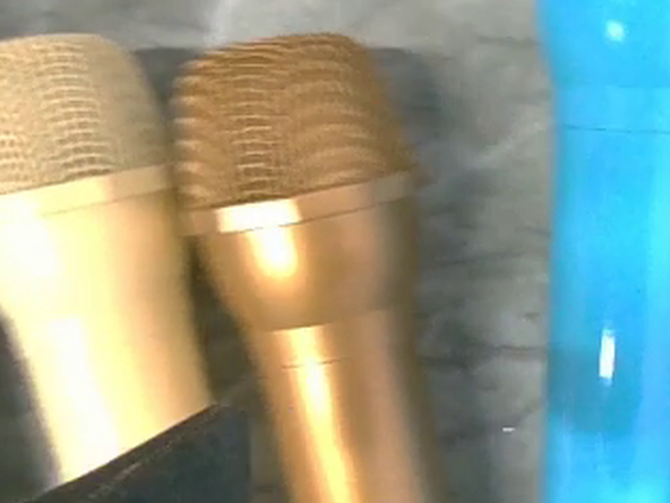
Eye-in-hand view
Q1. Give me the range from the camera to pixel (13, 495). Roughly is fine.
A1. 255 millimeters

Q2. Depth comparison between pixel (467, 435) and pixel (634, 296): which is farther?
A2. Pixel (467, 435)

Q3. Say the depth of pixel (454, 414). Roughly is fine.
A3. 223 millimeters

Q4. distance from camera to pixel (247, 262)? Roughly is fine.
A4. 185 millimeters

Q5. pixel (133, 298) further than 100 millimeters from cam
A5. Yes

